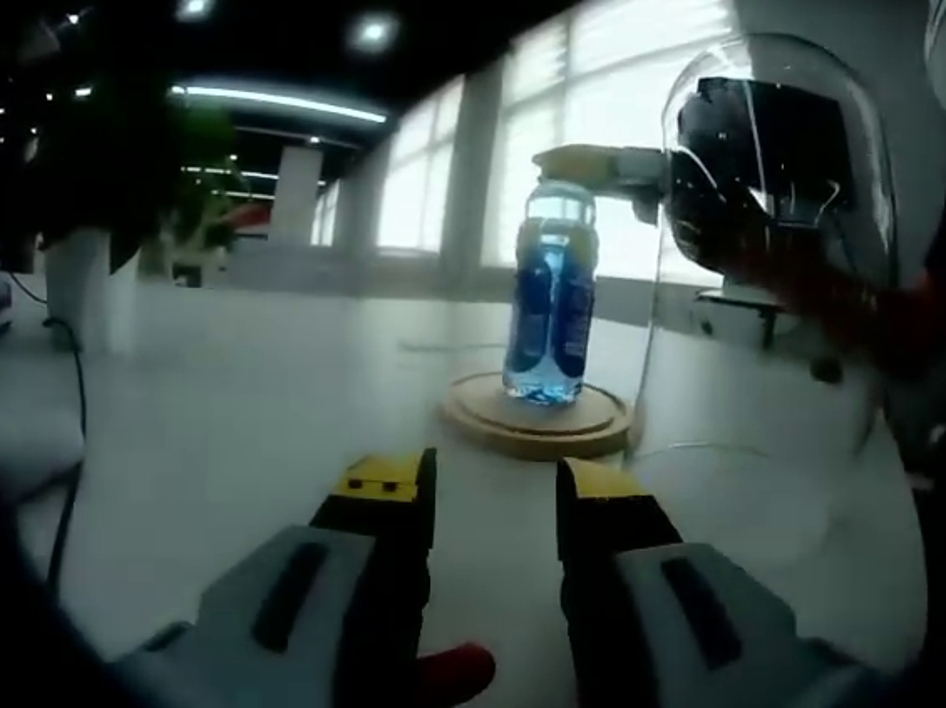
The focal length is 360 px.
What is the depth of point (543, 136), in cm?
199.3
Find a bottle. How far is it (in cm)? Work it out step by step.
Position in the image: (556, 238)
Edges: (541, 404), (565, 182)
Apparent size = √((565 − 541)² + (404 − 182)²) = 223 px
Actual size ≈ 17.9 cm
Distance from the camera = focal length × actual size / apparent size = 360 × 17.9 / 223 = 28.9 cm
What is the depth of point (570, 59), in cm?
178.6
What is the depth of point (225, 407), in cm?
22.5
